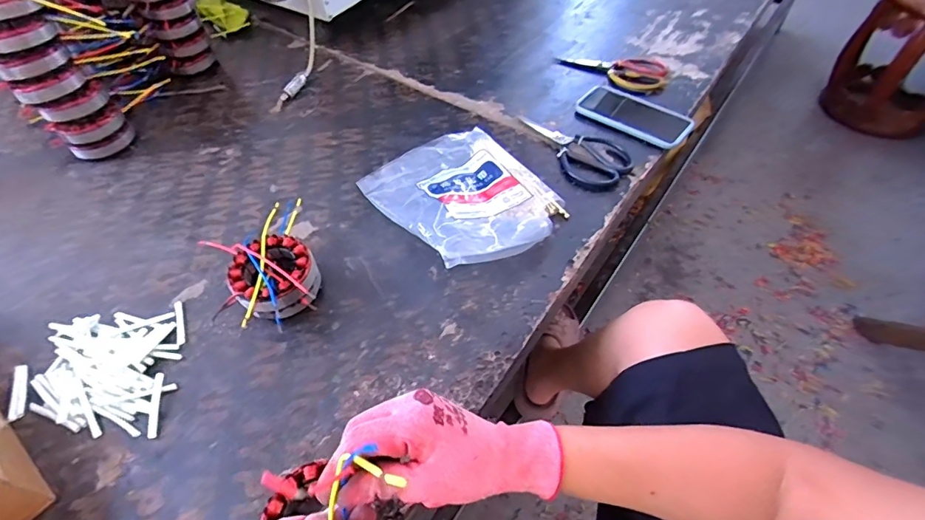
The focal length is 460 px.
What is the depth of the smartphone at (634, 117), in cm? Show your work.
Edges: (583, 95), (686, 137)
Actual span across the view ≈ 17.6 cm
Span in pixels = √((686 − 583)² + (137 − 95)²) = 111 px
Depth = focal length × actual span / span in pixels = 460 × 17.6 / 111 = 72.9 cm
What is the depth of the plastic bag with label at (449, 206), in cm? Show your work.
Edges: (356, 183), (567, 214)
Actual span across the view ≈ 28.0 cm
Span in pixels = √((567 − 356)² + (214 − 183)²) = 213 px
Depth = focal length × actual span / span in pixels = 460 × 28.0 / 213 = 60.5 cm
